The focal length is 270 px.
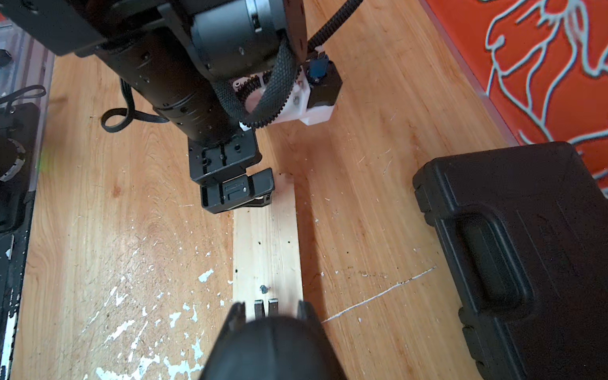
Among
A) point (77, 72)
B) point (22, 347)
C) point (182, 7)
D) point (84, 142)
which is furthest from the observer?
point (77, 72)

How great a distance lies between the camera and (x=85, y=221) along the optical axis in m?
0.341

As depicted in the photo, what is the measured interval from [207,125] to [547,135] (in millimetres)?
492

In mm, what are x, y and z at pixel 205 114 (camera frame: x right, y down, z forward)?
(-75, -54, 189)

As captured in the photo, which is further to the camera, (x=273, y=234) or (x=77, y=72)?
(x=77, y=72)

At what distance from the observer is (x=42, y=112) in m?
0.382

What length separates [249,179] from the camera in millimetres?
235

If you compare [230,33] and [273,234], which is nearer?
[230,33]

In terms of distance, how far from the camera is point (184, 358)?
0.310m

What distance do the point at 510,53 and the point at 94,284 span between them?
0.682 m

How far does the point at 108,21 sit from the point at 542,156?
1.525ft

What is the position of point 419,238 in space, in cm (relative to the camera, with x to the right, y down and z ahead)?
(15.2, 5.8, 38.7)

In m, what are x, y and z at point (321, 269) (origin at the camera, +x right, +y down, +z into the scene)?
(0.020, 0.095, 0.359)

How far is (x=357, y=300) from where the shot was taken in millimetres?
353

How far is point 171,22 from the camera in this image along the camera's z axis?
0.116 meters

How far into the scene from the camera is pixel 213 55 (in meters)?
0.130

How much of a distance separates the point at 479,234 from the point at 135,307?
42.5cm

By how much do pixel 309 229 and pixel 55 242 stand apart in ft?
1.137

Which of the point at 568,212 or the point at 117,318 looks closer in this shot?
the point at 117,318

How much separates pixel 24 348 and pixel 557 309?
584 millimetres

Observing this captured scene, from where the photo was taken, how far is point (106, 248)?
0.334 m

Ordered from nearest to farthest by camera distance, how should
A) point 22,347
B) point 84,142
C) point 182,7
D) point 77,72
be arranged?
1. point 182,7
2. point 22,347
3. point 84,142
4. point 77,72

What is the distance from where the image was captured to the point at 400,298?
1.181ft
